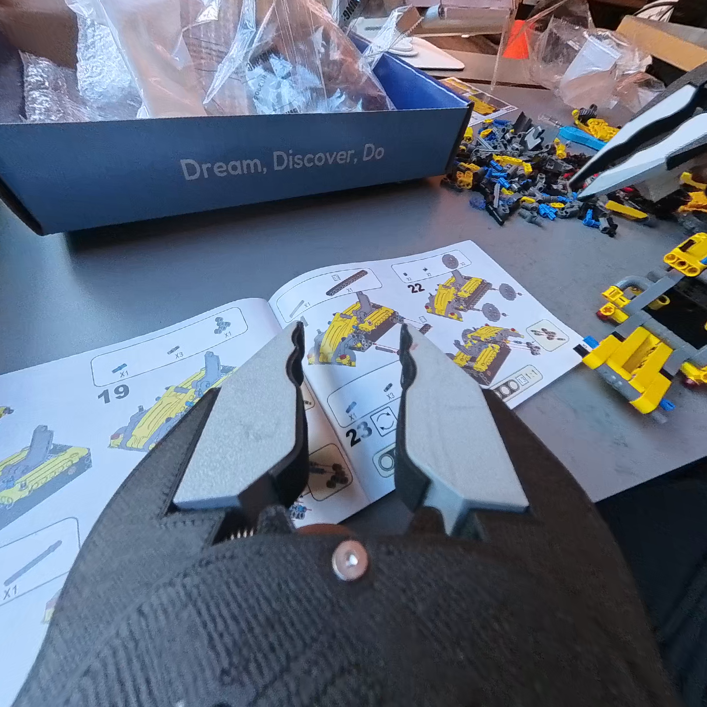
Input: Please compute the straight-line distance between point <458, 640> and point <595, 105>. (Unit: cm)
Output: 65.6
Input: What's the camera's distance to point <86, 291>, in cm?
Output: 16.8
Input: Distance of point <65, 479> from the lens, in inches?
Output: 4.6
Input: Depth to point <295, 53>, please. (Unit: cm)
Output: 23.7
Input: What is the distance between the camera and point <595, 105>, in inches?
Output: 17.1
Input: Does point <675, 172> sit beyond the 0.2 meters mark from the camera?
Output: Yes
